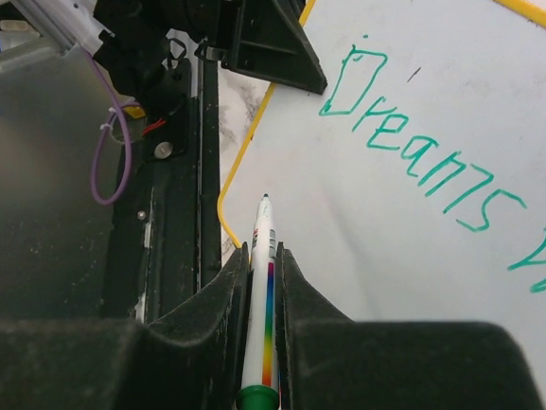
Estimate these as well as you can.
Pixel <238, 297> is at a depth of 10.3cm.
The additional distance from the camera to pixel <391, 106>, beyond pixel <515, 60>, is 5.3cm.
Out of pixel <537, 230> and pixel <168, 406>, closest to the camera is pixel <168, 406>.
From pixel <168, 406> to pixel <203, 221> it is 43.5cm.
